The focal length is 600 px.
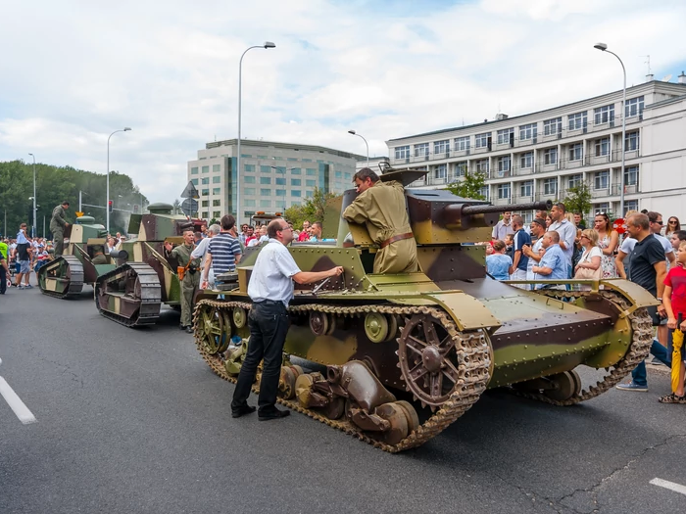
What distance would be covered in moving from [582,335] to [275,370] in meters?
3.05

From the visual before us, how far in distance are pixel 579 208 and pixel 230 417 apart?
38.1 metres

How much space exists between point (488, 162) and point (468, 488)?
6138 cm

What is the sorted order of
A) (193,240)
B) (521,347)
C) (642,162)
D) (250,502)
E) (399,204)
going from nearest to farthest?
(250,502)
(521,347)
(399,204)
(193,240)
(642,162)

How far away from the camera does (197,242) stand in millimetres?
12872

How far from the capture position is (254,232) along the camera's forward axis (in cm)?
1575

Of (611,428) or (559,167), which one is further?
(559,167)

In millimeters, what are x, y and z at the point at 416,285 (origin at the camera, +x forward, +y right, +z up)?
(6257, 758, -295)

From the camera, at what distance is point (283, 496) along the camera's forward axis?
4258 mm

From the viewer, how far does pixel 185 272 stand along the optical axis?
11364mm

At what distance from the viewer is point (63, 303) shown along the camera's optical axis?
1604 centimetres

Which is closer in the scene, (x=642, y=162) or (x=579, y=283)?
(x=579, y=283)

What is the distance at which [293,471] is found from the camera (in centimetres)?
472

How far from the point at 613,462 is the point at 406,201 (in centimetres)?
330

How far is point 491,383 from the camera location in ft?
17.3

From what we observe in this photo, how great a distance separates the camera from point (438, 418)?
184 inches

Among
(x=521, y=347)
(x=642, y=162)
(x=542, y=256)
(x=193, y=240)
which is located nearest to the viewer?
(x=521, y=347)

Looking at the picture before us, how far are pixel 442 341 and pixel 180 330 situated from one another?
7.94m

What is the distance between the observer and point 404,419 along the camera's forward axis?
5034mm

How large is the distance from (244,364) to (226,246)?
4005mm

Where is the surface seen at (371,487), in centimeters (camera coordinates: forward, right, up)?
(444, 21, -170)

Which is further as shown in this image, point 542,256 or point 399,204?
point 542,256

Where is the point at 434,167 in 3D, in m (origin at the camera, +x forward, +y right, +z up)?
(68.48, 10.41, 10.14)
